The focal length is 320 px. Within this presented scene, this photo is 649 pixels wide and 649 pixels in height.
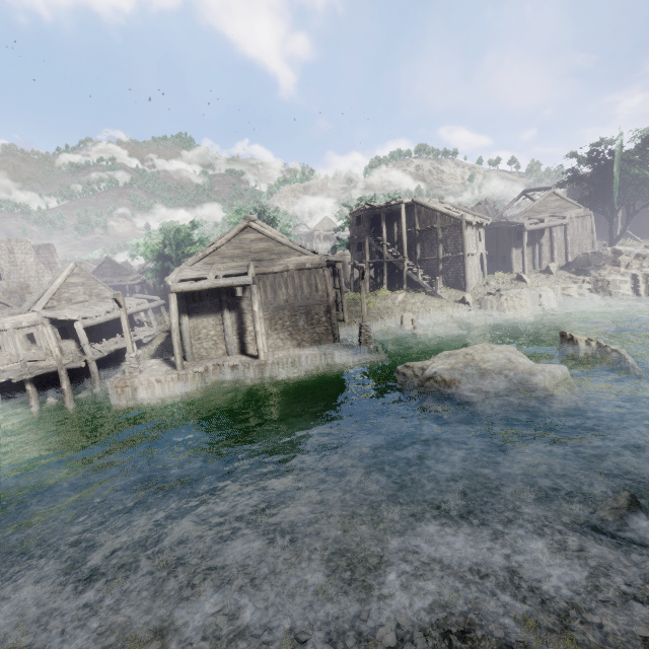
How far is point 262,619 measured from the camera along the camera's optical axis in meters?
5.35

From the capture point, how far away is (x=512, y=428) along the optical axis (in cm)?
1109

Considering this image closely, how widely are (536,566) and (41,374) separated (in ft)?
83.1

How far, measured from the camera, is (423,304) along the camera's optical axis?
2920cm

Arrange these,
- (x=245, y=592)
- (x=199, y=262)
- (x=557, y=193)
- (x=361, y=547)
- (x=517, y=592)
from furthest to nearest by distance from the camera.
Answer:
1. (x=557, y=193)
2. (x=199, y=262)
3. (x=361, y=547)
4. (x=245, y=592)
5. (x=517, y=592)

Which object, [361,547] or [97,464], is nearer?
[361,547]

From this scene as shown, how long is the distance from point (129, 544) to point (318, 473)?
507cm

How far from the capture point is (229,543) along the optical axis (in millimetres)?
7480

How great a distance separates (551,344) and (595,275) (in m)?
15.6

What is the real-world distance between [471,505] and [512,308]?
2224cm

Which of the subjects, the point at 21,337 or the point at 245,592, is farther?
the point at 21,337

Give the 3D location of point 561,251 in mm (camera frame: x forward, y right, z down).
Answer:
(35500, 25904, -7932)

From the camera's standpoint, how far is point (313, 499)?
28.5 ft

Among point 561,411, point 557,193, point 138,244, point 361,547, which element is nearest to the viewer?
point 361,547

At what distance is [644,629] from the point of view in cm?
437

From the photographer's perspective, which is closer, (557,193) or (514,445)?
(514,445)

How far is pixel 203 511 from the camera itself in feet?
28.9

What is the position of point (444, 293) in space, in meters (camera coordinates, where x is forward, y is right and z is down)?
(30.56, 11.32, -2.91)

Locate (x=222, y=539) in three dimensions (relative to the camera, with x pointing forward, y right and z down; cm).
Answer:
(762, -239, 506)

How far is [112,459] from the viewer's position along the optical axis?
41.4 ft

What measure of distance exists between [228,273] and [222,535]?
1409cm

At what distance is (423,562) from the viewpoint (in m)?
6.13

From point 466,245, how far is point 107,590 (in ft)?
103
